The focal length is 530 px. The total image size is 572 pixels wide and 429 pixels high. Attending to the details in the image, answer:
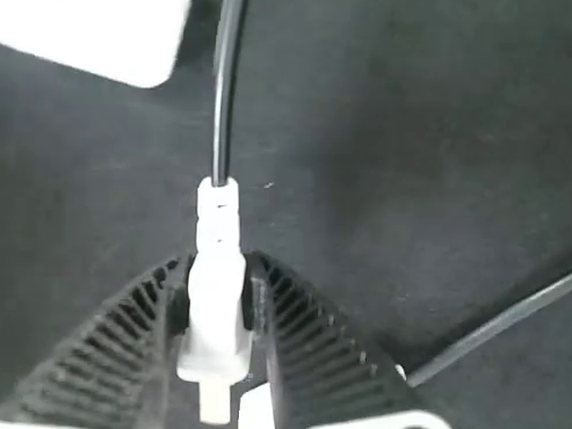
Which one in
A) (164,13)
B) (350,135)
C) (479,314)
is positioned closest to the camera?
(164,13)

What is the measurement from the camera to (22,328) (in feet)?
0.590

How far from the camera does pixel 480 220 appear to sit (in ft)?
0.529

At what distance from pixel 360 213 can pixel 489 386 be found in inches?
2.99

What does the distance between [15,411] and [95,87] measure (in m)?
0.097

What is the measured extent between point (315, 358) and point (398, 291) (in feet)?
0.261

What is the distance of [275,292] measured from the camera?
0.116m

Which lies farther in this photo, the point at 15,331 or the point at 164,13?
the point at 15,331

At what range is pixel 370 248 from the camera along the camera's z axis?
0.166m

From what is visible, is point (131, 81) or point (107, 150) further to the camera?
point (107, 150)

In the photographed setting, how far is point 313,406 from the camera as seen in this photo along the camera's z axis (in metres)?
0.087

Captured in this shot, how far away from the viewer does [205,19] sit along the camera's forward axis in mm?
141

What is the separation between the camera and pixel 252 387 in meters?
0.185

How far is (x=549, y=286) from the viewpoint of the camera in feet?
0.551

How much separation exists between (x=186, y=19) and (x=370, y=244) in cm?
8.5

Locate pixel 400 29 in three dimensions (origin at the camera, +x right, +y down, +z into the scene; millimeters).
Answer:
(30, -49, 142)

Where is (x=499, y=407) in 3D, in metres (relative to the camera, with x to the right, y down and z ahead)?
(0.072, 0.065, 0.186)

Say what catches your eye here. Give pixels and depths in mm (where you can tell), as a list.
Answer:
- thin black cord (231, 67)
- rounded white outlet socket (62, 2): 119 mm
